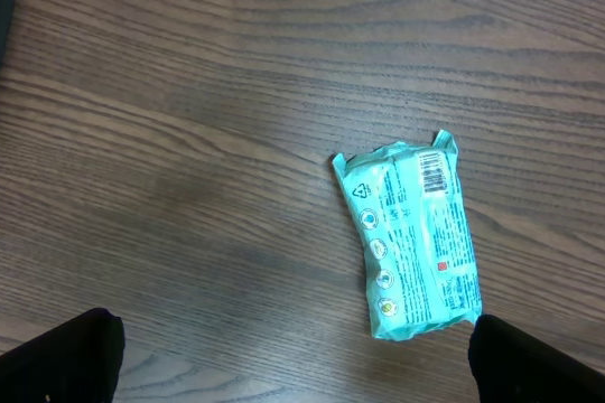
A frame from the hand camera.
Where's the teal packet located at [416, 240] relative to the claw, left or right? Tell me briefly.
Confirmed: right.
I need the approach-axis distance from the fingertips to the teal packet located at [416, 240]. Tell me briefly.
12.1 cm from the fingertips.
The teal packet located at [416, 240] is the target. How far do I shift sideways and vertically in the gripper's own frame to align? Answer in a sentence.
It's 7.6 cm right and 4.8 cm down.
